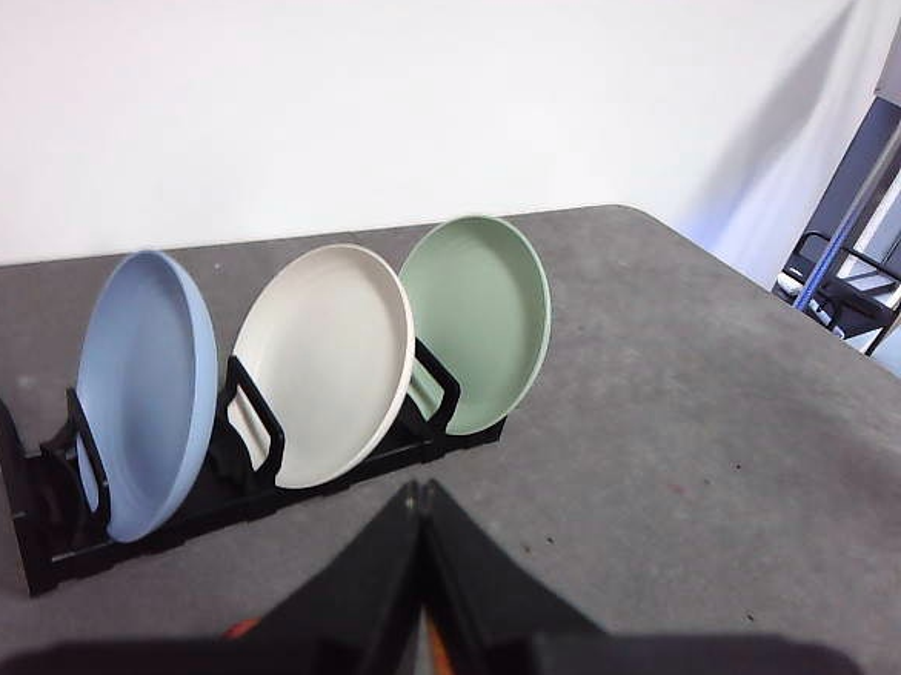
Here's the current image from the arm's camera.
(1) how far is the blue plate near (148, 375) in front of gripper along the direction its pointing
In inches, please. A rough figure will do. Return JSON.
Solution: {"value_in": 14}
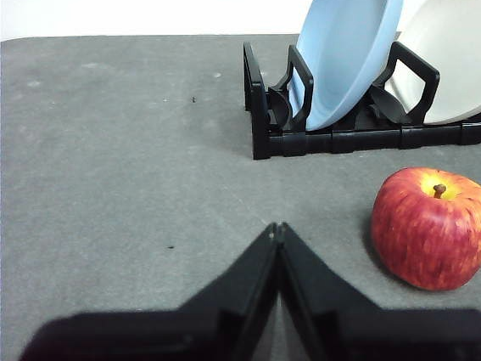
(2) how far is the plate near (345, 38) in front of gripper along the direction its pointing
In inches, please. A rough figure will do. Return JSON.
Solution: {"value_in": 12}
